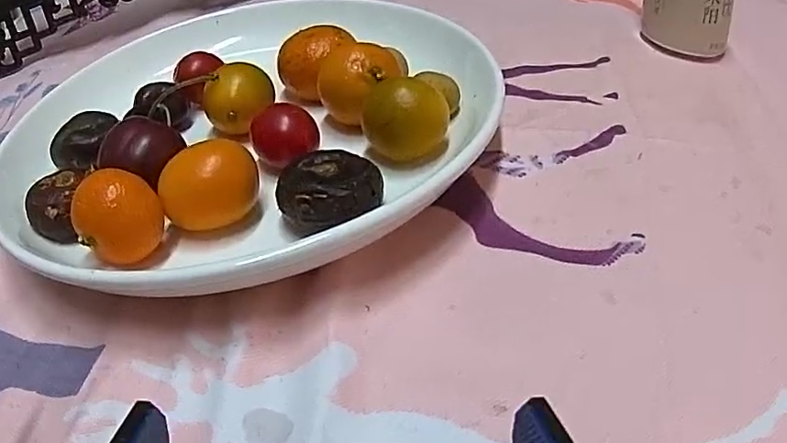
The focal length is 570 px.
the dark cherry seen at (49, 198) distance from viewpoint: 22 centimetres
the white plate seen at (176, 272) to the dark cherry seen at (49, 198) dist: 10 centimetres
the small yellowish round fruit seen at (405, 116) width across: 4 centimetres
